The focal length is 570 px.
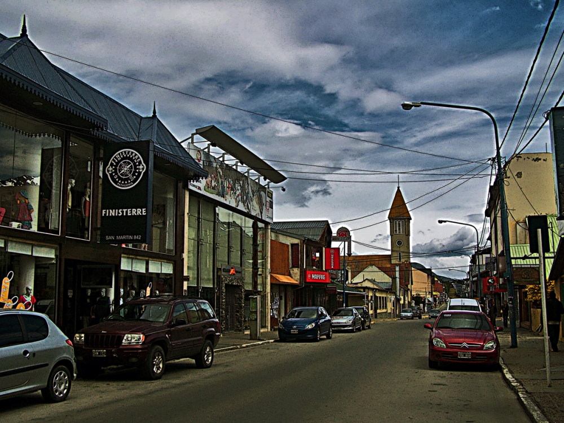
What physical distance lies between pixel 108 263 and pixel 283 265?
21.1 metres

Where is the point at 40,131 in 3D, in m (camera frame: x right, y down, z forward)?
(-6.66, -2.20, 15.83)

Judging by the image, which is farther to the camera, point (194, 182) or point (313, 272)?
point (313, 272)

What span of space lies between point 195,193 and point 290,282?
14840mm

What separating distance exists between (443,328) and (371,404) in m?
6.31

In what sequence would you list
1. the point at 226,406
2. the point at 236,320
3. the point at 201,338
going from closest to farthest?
the point at 226,406 < the point at 201,338 < the point at 236,320

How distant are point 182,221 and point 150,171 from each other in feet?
20.4

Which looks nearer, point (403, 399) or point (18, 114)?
point (403, 399)

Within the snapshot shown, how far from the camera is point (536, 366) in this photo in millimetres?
14391

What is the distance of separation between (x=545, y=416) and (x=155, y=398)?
6255 mm

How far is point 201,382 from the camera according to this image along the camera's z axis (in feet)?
39.5

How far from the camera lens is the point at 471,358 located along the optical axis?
13.8 metres

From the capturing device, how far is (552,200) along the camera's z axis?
1730 inches

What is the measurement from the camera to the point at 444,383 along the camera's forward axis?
11.9 metres

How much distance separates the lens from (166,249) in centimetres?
2261

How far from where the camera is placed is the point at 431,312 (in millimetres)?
69562

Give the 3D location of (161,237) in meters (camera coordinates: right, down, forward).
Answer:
(-4.69, 1.02, 22.38)

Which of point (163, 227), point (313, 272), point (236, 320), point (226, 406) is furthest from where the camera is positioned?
point (313, 272)

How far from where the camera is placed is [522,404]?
940 cm

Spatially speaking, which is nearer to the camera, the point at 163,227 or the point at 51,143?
the point at 51,143

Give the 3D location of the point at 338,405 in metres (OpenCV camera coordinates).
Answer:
(0.91, 3.14, 9.29)

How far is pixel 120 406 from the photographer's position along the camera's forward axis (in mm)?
9242

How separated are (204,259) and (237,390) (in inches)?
606
